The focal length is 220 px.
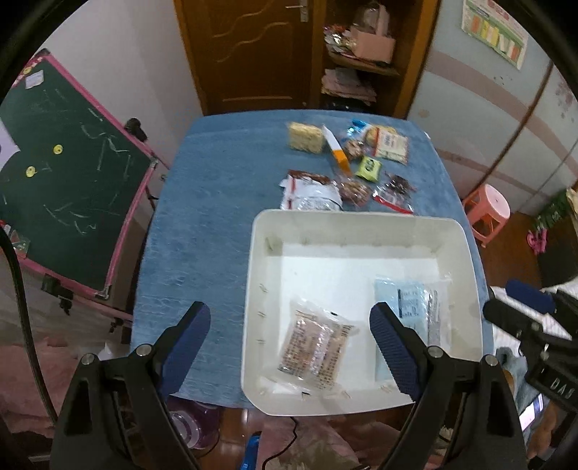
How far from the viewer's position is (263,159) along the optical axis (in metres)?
0.437

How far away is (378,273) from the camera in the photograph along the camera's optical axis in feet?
1.080

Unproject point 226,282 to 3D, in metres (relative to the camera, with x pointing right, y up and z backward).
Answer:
(-0.093, -0.057, -0.329)

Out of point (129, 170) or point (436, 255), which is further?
point (129, 170)

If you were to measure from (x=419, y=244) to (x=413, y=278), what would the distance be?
0.062 meters

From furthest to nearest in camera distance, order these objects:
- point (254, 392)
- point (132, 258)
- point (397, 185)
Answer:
point (132, 258) > point (397, 185) > point (254, 392)

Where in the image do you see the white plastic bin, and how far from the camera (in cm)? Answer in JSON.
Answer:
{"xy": [253, 289], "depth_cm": 25.5}

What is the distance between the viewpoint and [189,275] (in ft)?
1.095

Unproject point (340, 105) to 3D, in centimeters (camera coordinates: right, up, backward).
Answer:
(29.3, 76.4, -101.6)

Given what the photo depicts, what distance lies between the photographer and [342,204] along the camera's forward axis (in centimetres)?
38.5

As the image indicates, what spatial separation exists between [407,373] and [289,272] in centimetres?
27.1

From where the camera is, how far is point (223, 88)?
1.297 meters

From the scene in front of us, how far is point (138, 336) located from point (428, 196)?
61.5 centimetres

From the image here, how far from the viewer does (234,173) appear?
422mm

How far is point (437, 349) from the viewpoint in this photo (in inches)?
2.63

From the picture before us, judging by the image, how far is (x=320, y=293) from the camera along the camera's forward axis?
320mm

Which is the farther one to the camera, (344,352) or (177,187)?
(177,187)

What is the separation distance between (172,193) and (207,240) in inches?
5.92
